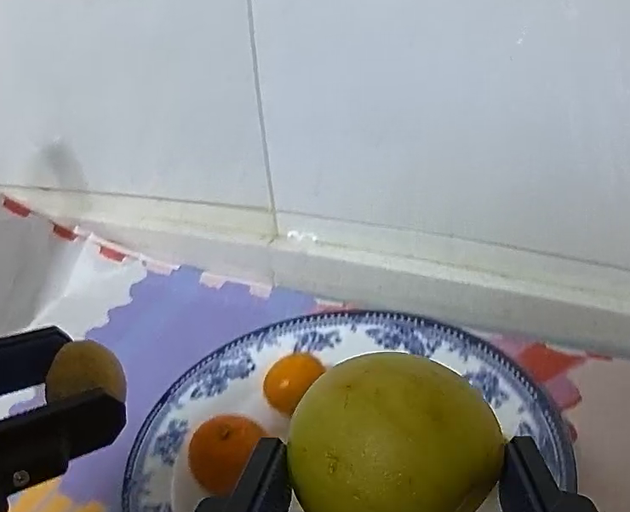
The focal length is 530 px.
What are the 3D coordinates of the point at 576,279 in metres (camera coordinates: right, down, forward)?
(0.147, 0.011, 0.271)

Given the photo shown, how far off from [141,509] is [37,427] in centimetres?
12.7

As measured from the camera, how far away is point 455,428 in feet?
0.323

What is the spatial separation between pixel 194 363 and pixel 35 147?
0.294 m

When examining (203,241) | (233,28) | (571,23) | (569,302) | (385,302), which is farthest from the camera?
(203,241)

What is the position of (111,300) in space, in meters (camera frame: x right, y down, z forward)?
(-0.164, 0.032, 0.396)

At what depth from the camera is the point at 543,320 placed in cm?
27.9

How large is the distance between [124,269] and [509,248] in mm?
298

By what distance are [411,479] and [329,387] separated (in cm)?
2.8

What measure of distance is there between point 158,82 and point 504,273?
0.859ft

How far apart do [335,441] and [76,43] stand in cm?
38.5

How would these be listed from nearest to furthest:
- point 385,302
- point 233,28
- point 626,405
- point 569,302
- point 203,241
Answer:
1. point 626,405
2. point 569,302
3. point 233,28
4. point 385,302
5. point 203,241

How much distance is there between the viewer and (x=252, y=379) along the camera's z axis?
0.294 m

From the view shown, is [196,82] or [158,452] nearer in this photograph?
[158,452]

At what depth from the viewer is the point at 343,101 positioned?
28.9 centimetres

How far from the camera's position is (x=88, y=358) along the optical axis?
0.146m

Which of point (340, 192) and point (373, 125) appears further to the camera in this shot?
point (340, 192)

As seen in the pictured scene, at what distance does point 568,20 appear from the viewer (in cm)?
20.9

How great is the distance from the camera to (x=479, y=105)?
0.253 m

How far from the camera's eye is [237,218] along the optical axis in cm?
37.1

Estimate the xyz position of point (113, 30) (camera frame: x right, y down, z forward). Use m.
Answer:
(-0.150, -0.164, 0.337)

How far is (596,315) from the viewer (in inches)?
10.30

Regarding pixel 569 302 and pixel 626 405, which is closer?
pixel 626 405
